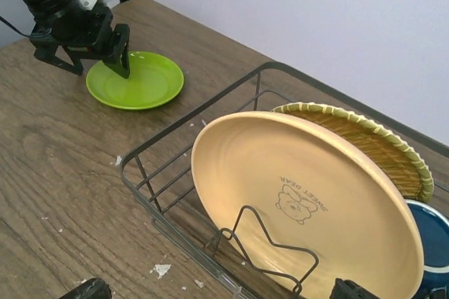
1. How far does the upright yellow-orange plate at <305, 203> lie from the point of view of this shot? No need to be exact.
250 mm.
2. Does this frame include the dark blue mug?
Yes.
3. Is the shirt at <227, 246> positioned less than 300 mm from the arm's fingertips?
The camera can't see the shirt from here.
